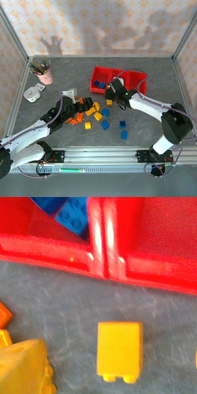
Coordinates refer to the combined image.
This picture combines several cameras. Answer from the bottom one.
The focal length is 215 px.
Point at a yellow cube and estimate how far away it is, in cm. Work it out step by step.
Position in the image: (119, 350)
Opposite edges: (118, 378), (121, 322)
Size in the image = √((121 − 118)² + (378 − 322)²) = 56 px
Physical size ≈ 4.0 cm
Depth = focal length × physical size / size in the image = 215 × 4.0 / 56 = 15.4 cm
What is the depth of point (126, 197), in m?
0.150
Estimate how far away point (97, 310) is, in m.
0.202
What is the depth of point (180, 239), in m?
0.198
